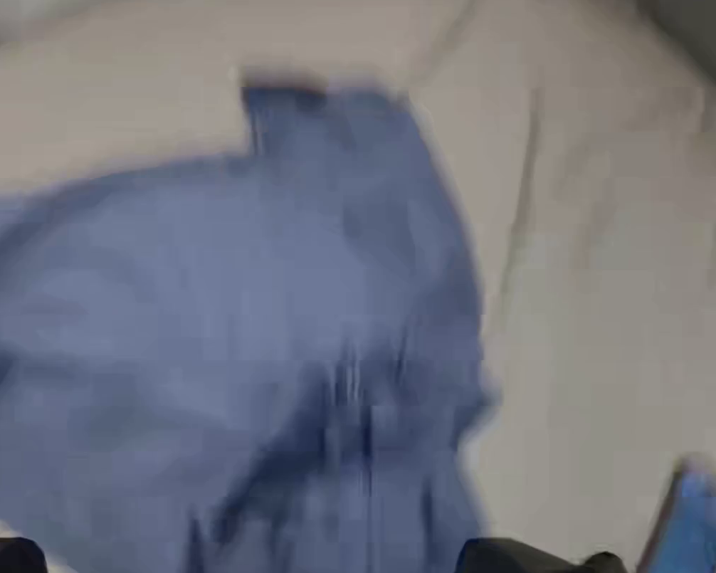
> Depth of point (62, 116) minus depth of point (156, 495) (m)? Digits only.
0.297
> Compared with point (25, 406), is point (317, 571) closer to the camera? (yes/no)
yes
> Depth estimate for point (25, 253), please. Give it in m. Digits only.
0.308
> How far away does point (548, 512) sit from the point where this was shot (m)? Digits only.
0.215
> For this image, determine the depth of point (527, 210). Give it in m. Digits only.
0.355
> Tell me how far it is between point (548, 512) and point (156, 495). Give it in m. Digits only.
0.246
> how far is it point (25, 253) to point (62, 116)
Give it in m. Digits only.
0.331
